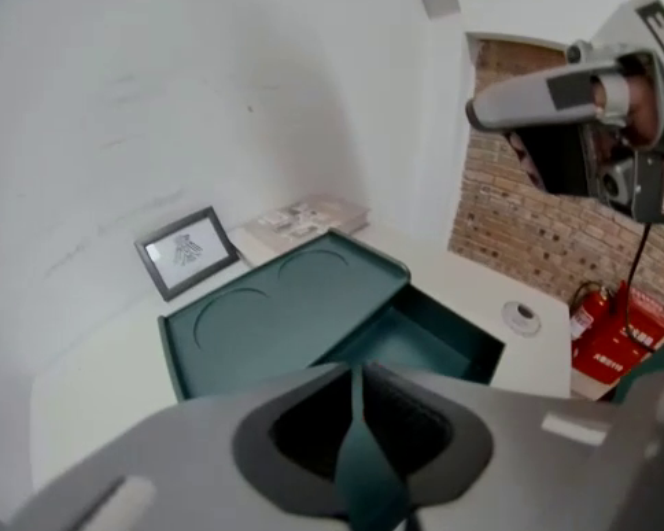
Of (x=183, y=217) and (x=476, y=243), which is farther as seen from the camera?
(x=476, y=243)

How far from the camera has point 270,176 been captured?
0.421m

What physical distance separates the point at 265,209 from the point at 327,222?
0.152 metres

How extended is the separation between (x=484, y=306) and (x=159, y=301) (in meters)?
0.525

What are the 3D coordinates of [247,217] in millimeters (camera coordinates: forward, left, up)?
(421, 180, 102)

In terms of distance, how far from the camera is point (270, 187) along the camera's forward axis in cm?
43.3

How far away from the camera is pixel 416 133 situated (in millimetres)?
763

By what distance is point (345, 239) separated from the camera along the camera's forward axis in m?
0.274

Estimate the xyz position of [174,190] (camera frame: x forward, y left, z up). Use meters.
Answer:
(0.298, 0.268, 0.127)

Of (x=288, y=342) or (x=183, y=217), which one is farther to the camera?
(x=183, y=217)

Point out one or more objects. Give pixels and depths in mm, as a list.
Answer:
- box [435, 340]: 221 mm
- small round disc [519, 317]: 227 mm

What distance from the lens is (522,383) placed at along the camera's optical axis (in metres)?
0.165

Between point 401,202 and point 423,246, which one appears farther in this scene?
point 401,202

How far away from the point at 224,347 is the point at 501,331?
32.9cm

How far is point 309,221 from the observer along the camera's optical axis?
1.330 ft

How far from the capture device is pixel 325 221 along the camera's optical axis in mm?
403

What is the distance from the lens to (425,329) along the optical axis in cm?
23.2

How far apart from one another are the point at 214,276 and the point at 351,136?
19.77 inches
